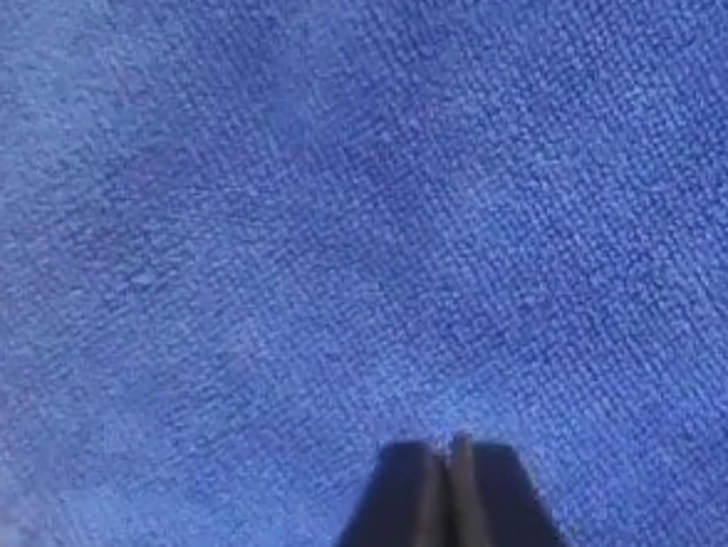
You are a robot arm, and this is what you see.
### What distance separates the cloth at column 511, row 38 from the camera?
[1] 0.141 metres
[2] 0.071 metres
1

### Looking at this photo, what's the depth of the spot at pixel column 115, row 233?
[1] 0.067 metres
[2] 0.031 metres
[3] 0.146 metres
3

### What is the direct line distance between the cloth at column 511, row 38 and the spot at pixel column 174, row 337?
[1] 0.140 metres
[2] 0.034 metres
[3] 0.054 metres
[4] 0.087 metres
3

### Tell me the distance between the camera and the spot at pixel column 610, row 97.
[1] 0.141 metres
[2] 0.311 metres
1

### depth from camera for the spot at pixel column 40, row 77
[1] 0.142 metres
[2] 0.100 metres
1

### what depth is the spot at pixel column 234, row 540 at
[1] 0.299 metres
[2] 0.151 metres
2

### Can you tell how far the spot at pixel column 174, row 337 is from the camera?
[1] 0.243 metres
[2] 0.149 metres
2

